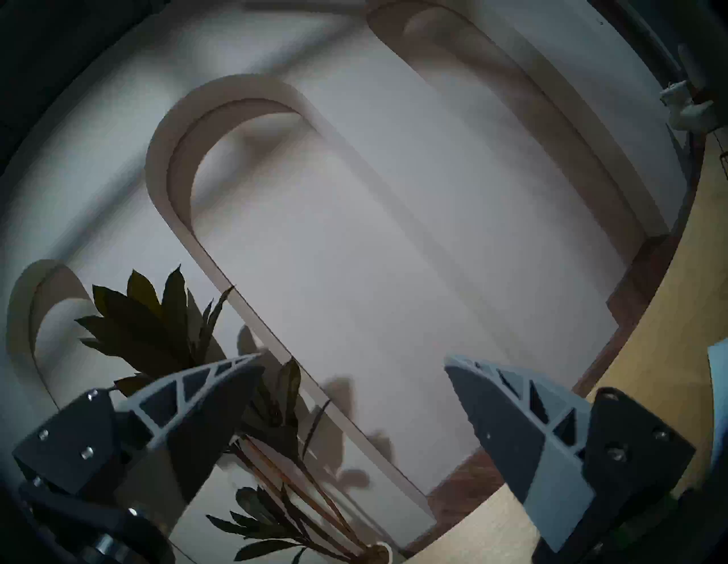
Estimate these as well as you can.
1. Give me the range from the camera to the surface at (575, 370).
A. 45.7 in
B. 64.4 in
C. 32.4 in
A. 45.7 in
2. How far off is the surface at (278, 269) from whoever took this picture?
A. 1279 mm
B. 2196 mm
A. 1279 mm
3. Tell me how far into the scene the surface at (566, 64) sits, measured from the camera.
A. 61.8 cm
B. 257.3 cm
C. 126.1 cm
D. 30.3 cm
C. 126.1 cm
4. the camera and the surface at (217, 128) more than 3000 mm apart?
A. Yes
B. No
B. No
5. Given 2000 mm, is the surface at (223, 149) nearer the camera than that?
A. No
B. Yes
B. Yes
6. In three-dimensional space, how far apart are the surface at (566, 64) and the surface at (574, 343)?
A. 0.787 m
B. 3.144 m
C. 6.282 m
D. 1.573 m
D. 1.573 m
